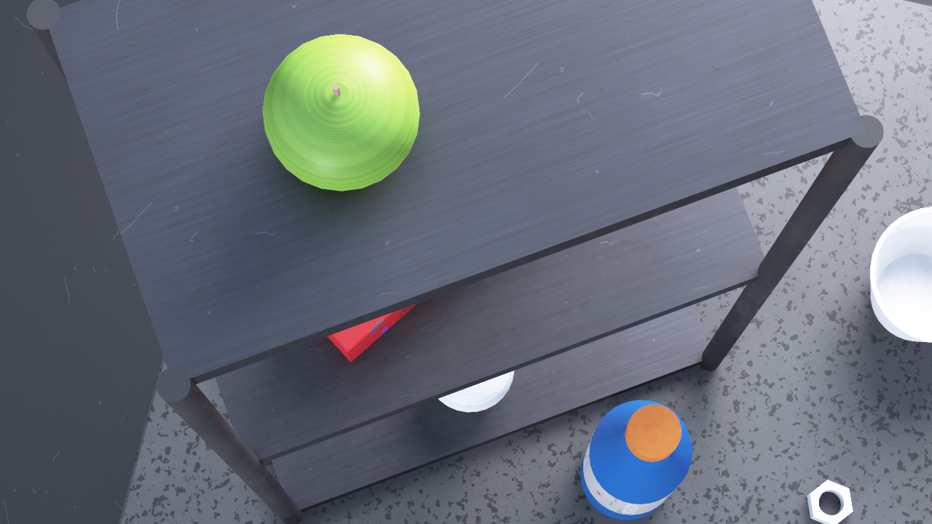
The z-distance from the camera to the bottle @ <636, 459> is 1.3 m.
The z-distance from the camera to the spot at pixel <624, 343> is 1.5 m.
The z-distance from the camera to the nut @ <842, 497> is 1.5 m.
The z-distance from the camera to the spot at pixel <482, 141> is 0.9 m.
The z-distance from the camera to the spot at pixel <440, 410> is 1.5 m.
